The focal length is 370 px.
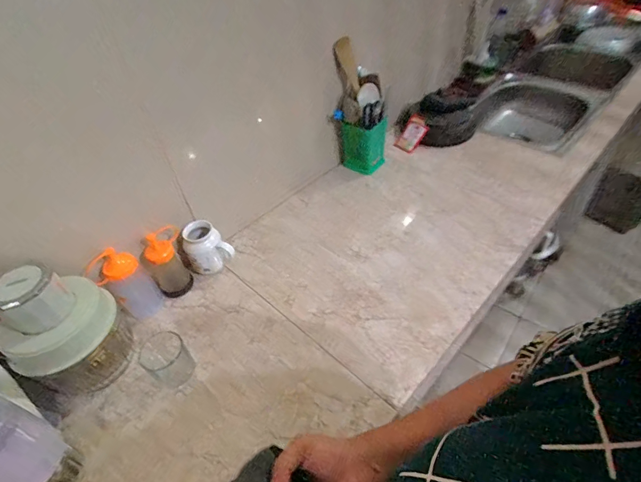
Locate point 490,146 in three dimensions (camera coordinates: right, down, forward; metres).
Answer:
(0.485, -0.270, 1.065)

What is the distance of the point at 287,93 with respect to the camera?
987 millimetres

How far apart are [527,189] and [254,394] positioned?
2.824 ft

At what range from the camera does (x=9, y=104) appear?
614 millimetres

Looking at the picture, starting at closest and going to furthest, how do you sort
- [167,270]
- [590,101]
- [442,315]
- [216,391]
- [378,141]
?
[216,391] → [442,315] → [167,270] → [378,141] → [590,101]

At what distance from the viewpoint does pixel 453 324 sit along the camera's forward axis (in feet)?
2.35

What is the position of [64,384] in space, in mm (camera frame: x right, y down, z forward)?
(-452, 253, 658)

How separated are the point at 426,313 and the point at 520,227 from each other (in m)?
0.36

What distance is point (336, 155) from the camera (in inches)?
42.80

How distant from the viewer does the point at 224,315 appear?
2.550 ft

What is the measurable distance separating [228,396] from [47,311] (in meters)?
0.32

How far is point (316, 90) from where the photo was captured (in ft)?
3.22

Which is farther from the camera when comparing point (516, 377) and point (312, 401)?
point (312, 401)

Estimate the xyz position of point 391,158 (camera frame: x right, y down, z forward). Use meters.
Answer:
(0.215, -0.249, 1.127)

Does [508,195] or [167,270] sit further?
[508,195]

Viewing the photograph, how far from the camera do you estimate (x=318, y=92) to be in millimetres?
982

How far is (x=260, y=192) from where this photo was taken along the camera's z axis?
1.04 m

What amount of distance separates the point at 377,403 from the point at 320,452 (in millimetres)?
274

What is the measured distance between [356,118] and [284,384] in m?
0.71

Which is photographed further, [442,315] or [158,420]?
[442,315]

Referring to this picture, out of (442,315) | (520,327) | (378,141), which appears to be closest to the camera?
(442,315)

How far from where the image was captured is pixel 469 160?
1.07 metres

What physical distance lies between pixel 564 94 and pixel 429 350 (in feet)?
5.37
